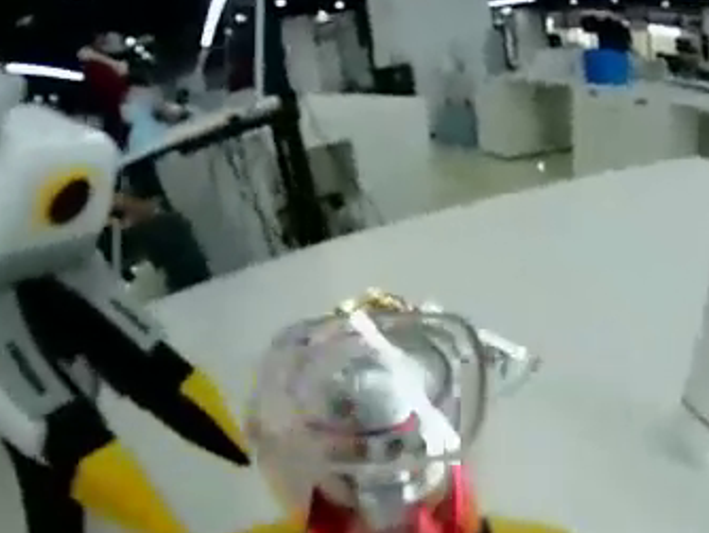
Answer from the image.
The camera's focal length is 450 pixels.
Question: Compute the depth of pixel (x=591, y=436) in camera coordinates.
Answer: 0.23 metres

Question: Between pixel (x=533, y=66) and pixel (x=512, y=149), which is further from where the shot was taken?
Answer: pixel (x=512, y=149)

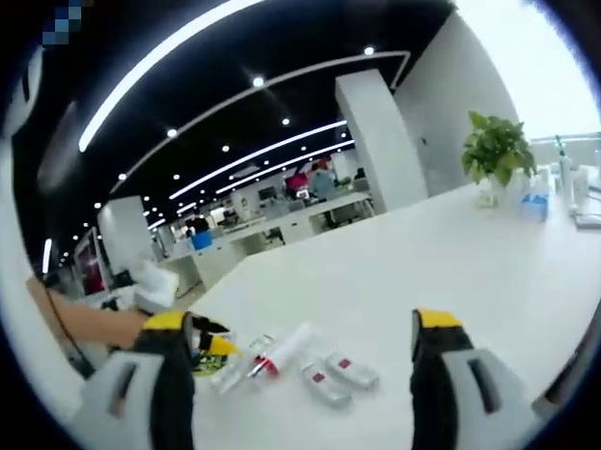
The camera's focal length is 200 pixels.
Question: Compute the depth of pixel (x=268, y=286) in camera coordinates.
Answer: 0.68 metres

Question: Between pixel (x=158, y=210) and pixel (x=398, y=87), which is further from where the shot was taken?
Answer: pixel (x=158, y=210)

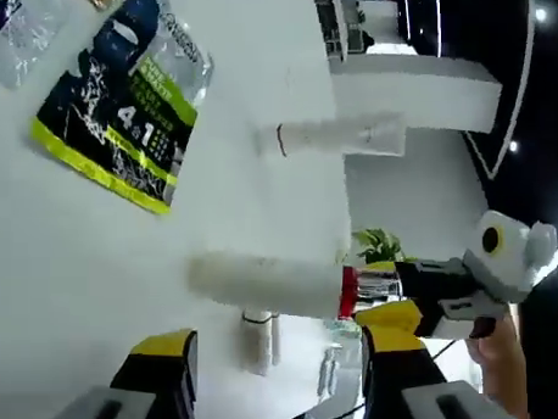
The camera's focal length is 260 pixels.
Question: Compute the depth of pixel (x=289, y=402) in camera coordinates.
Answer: 0.48 metres

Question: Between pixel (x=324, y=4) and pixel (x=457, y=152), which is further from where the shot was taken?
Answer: pixel (x=457, y=152)

